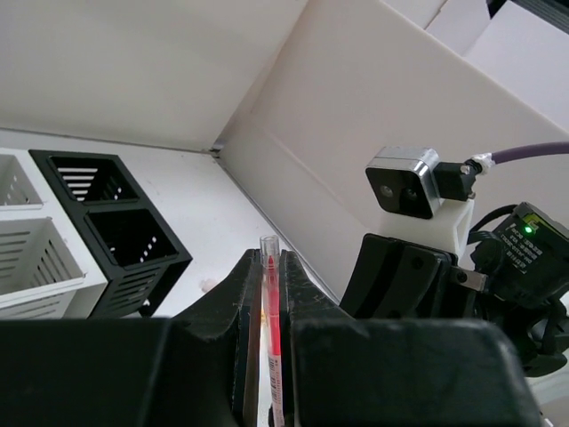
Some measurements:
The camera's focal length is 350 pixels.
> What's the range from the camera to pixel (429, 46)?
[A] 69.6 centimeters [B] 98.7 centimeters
A
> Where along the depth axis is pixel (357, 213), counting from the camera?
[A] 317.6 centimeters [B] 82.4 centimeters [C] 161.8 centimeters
B
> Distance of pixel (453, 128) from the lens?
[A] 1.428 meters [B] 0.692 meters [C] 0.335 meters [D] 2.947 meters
B
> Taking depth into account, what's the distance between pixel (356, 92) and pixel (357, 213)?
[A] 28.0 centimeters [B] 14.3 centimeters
A
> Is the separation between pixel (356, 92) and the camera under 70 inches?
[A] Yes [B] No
A
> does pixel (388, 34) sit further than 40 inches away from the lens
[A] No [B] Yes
A
